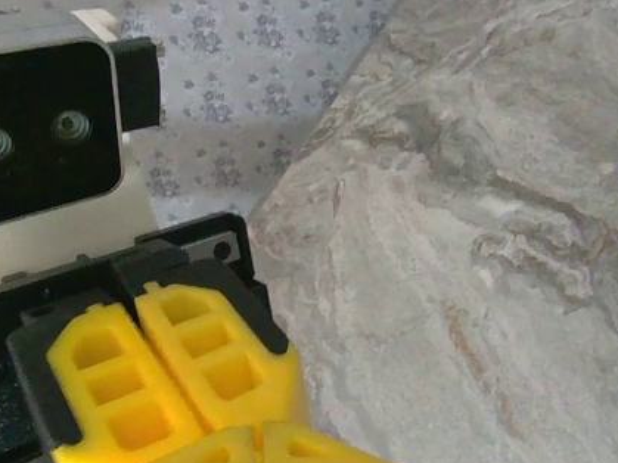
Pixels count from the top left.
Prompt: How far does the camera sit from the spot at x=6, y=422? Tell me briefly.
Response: The depth of the spot at x=6, y=422 is 12.9 centimetres.

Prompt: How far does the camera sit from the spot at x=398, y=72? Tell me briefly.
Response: The depth of the spot at x=398, y=72 is 66.4 centimetres.

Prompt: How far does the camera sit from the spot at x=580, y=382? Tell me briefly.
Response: The depth of the spot at x=580, y=382 is 37.8 centimetres.

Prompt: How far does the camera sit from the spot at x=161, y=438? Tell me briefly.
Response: The depth of the spot at x=161, y=438 is 9.9 centimetres.

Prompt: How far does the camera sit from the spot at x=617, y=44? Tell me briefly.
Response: The depth of the spot at x=617, y=44 is 48.8 centimetres.

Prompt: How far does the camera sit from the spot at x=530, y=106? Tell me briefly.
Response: The depth of the spot at x=530, y=106 is 51.5 centimetres.

